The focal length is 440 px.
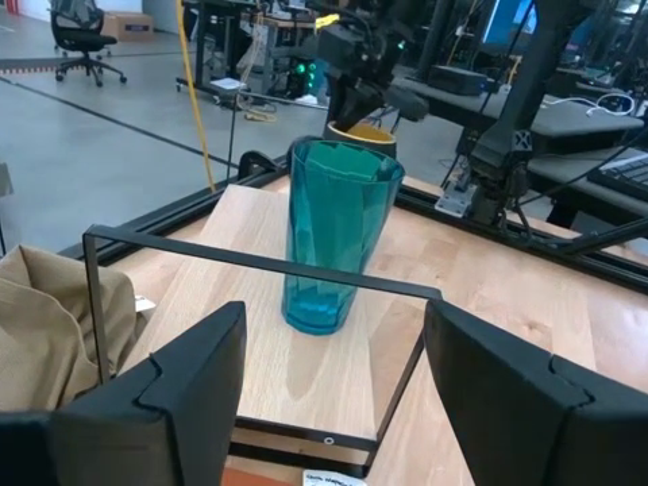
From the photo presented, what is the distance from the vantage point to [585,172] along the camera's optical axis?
1.020m

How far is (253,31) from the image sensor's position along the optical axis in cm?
439.8

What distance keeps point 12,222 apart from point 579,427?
247.8 cm

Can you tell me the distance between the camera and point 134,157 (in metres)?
2.960

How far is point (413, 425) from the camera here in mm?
389

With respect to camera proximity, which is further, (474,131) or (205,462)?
(474,131)

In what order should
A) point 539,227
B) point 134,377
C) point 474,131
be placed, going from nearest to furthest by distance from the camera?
point 134,377 → point 539,227 → point 474,131

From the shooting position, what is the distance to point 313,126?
4.407 metres

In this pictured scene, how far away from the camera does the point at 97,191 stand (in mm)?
2439

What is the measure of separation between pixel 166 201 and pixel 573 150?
2058 mm

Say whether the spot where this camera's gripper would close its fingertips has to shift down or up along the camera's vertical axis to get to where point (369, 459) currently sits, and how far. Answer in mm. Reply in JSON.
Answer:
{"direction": "down", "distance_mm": 141}

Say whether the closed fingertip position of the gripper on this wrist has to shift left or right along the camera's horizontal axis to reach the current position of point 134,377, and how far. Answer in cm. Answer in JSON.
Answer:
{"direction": "left", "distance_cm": 3.3}

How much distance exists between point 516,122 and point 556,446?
721 mm

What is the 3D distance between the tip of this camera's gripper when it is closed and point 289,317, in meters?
0.298

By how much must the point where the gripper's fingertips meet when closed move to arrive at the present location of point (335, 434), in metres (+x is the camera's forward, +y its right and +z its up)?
(0.205, 0.005, -0.118)

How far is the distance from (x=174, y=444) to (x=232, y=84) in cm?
473.9

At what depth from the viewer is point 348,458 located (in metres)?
0.325

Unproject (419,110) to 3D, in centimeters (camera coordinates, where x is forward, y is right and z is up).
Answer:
(49.4, 10.5, 14.8)

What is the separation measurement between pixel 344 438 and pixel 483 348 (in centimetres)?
26.6

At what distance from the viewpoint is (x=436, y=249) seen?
0.697 m

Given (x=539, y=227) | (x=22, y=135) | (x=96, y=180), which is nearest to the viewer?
(x=539, y=227)

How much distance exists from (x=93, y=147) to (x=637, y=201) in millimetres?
3092

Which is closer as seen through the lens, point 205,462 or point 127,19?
point 205,462

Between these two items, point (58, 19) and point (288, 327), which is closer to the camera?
point (288, 327)

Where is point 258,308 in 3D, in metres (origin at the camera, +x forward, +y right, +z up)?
(0.415, -0.063, -0.063)

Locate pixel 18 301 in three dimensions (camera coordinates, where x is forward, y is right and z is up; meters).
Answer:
(0.277, -0.205, -0.039)

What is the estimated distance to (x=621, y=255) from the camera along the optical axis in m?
0.796
